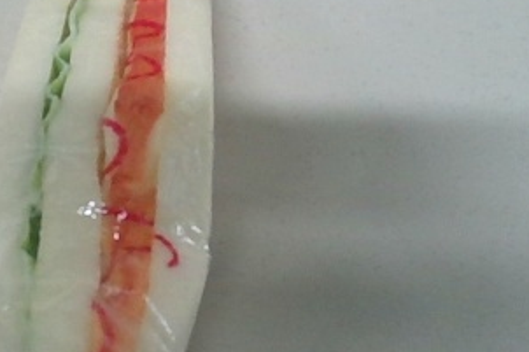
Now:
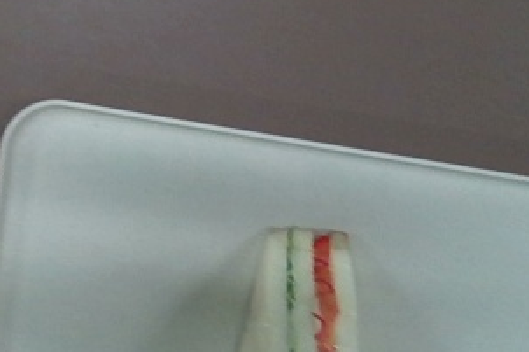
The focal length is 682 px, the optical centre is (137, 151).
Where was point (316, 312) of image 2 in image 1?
[108, 119]
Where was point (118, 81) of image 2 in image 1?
out of view
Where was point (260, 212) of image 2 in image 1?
out of view
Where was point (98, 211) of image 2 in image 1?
out of view
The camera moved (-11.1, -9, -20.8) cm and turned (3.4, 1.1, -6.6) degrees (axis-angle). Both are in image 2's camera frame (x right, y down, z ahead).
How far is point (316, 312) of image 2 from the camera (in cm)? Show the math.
Same point in image 1: (108, 119)
Lens distortion: small
With the camera's turn undone = (108, 119) rotated by (-3.4, -1.1, 6.6) degrees = (96, 156)
Parallax in x = 96 − 316 = -220 px
Pixels from centre = 96 − 137 = -41 px
Depth = (focal length × move right − pixels from centre × move ahead) ÷ parallax = (682 × (-11.1) − (-41) × (-20.8)) ÷ (-220) = (-7570.2 − 852.8) ÷ (-220) = -8423 ÷ (-220) = 38.3 cm
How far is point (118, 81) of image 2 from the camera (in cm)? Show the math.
Same point in image 1: out of view, so can't triangulate
Depth by eye ≈ 40.3 cm
